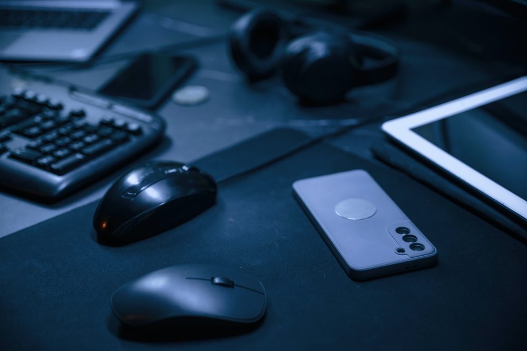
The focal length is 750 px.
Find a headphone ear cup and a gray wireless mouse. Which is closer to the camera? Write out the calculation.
Headphone ear cup: pixel (320, 67), depth ≈ 75.0 cm
Gray wireless mouse: pixel (189, 297), depth ≈ 51.0 cm
Comparison: 51.0 < 75.0
Closer to the camera: gray wireless mouse
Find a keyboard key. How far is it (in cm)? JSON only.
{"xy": [68, 163], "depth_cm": 64.7}
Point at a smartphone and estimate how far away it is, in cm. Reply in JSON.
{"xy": [363, 225], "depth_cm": 58.7}
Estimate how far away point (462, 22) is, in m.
0.948
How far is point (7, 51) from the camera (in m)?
0.899
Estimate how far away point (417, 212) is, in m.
0.615
